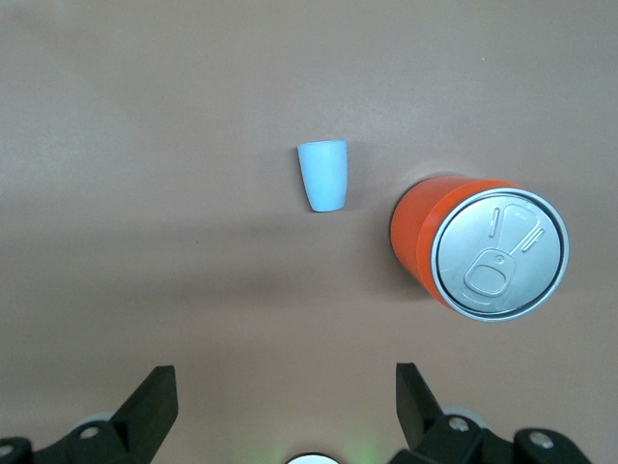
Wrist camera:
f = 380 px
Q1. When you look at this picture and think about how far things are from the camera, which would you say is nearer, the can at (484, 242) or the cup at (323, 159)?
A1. can

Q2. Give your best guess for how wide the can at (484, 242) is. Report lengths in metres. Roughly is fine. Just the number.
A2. 0.16

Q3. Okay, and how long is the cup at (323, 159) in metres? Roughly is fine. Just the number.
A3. 0.11

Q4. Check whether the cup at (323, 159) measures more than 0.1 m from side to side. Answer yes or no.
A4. no

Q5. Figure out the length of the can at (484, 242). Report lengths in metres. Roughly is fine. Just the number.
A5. 0.25

